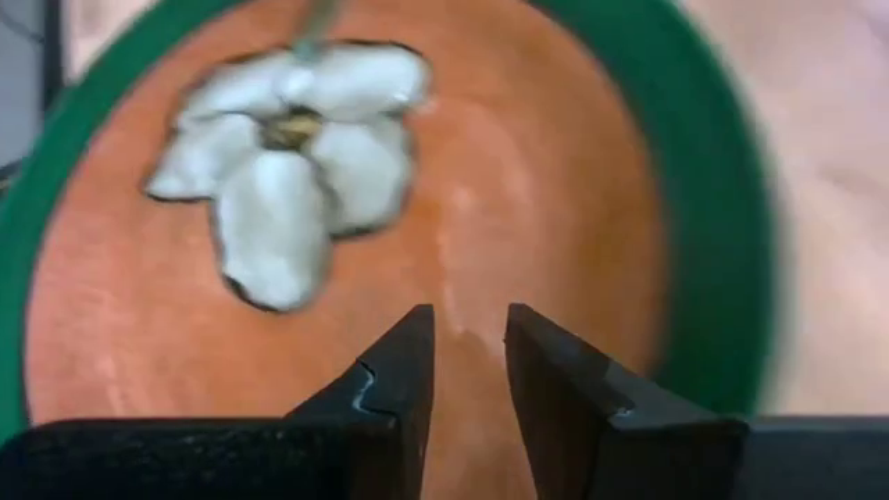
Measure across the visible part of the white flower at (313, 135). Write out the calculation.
Physical span: about 9.6 cm
Endpoints: (217, 228), (405, 49)
Span in pixels = sqrt((405 - 217)^2 + (228 - 49)^2) = 260 px
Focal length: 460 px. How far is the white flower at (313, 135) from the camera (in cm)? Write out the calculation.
Depth = focal length * physical span / span in pixels = 460 * 9.6 / 260 = 17.0 cm
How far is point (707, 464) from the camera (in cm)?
3.9
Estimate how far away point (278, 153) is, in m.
0.166
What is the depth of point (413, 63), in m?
0.167
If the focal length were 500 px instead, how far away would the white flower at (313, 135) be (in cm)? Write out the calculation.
Depth = focal length * physical span / span in pixels = 500 * 9.6 / 260 = 18.5 cm
